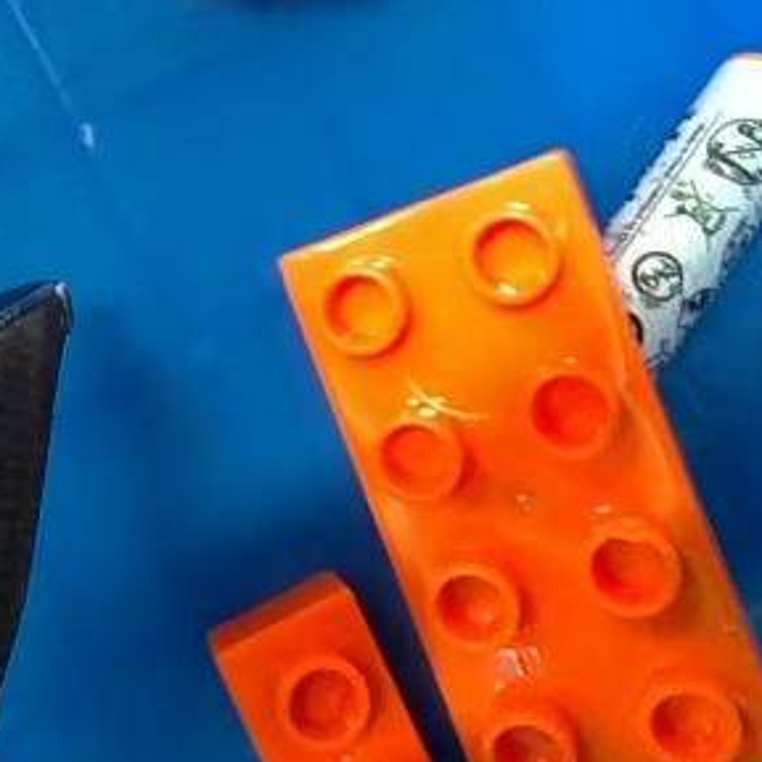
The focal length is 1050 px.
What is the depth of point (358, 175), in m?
0.119
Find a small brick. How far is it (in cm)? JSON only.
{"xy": [337, 723], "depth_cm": 10.3}
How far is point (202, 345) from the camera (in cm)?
11.6
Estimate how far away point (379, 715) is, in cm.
10.3
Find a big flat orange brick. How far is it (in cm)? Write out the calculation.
Pixel: (535, 474)
Edges: (396, 563), (680, 454)
Size in the image = √((680 - 396)² + (563 - 454)²) = 304 px
Actual size ≈ 2.9 cm
Distance = focal length · actual size / size in the image = 1050 · 2.9 / 304 = 10.0 cm
